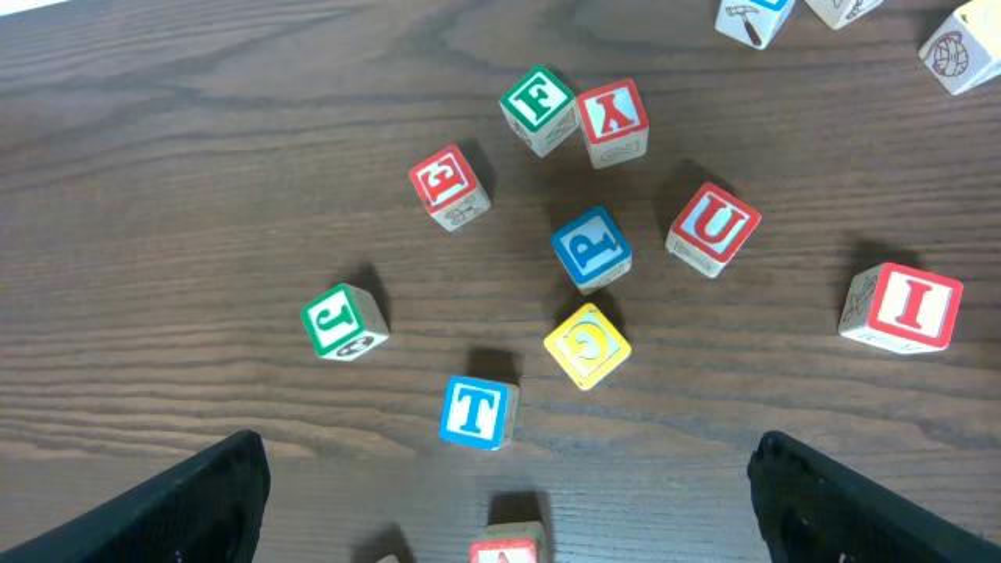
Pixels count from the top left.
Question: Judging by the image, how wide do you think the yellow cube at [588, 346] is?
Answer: Best guess: 2.9 centimetres.

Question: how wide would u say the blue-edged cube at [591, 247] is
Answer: 3.0 centimetres, roughly.

